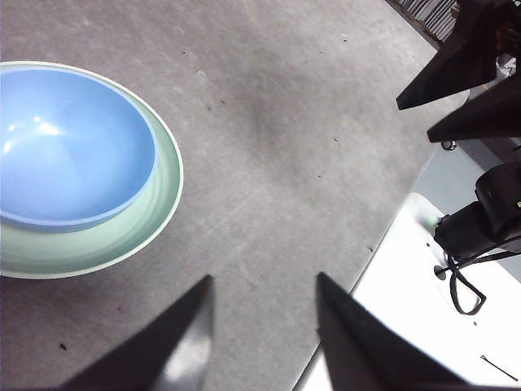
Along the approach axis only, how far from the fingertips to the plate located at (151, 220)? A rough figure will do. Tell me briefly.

Estimated 15 centimetres.

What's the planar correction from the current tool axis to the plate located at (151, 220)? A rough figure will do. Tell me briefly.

It's 9 centimetres left and 4 centimetres down.

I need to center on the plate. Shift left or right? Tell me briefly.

Pretty sure it's left.

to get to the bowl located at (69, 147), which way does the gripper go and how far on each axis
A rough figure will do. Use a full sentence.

The bowl is 16 centimetres left, 0 centimetres up and 19 centimetres forward.

